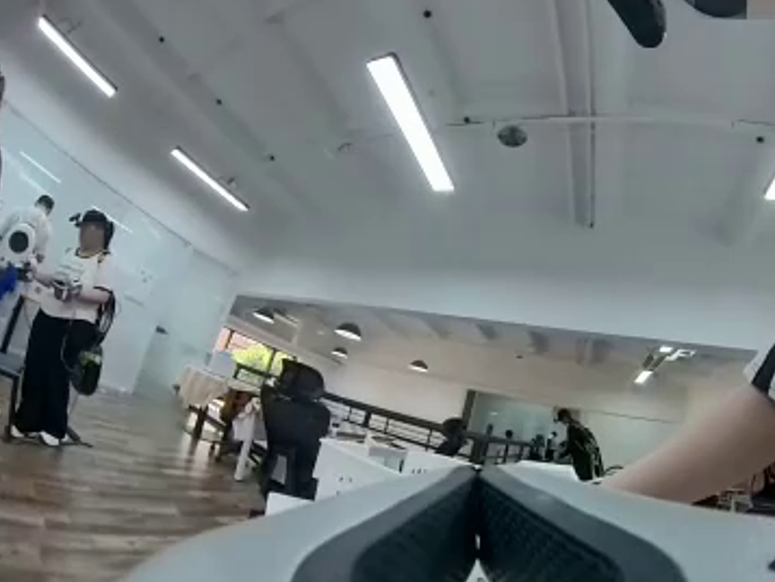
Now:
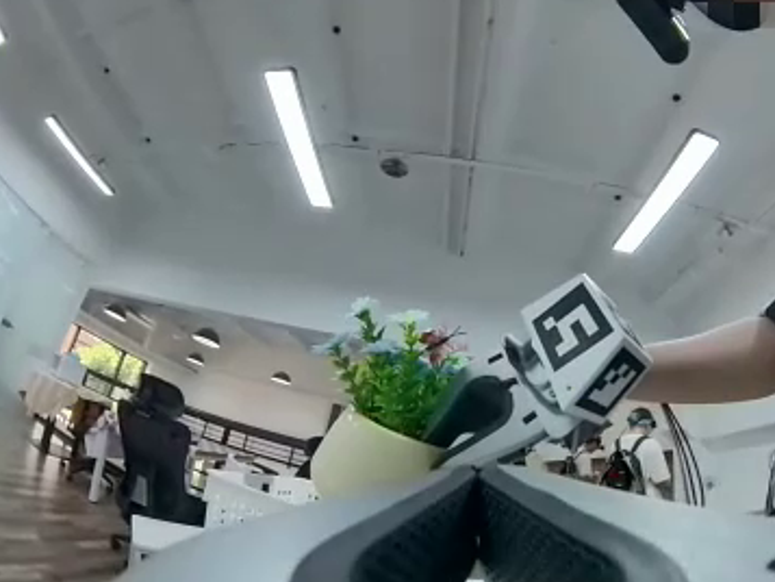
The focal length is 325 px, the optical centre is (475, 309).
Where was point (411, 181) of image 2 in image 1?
[531, 149]
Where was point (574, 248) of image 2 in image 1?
[718, 202]
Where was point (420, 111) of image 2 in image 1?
[528, 77]
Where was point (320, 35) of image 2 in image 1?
[413, 23]
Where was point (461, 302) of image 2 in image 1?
[596, 275]
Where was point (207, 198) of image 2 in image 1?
[335, 202]
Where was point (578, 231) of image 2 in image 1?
[721, 181]
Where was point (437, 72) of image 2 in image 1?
[538, 32]
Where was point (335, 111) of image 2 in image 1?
[443, 95]
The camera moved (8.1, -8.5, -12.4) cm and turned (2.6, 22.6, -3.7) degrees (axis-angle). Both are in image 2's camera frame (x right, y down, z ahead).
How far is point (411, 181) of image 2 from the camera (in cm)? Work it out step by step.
Same point in image 1: (531, 149)
Lens distortion: too large to triangulate
Estimated depth ≈ 317.8 cm
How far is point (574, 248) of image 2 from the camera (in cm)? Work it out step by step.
Same point in image 1: (718, 202)
Lens distortion: too large to triangulate
Estimated depth ≈ 360.5 cm
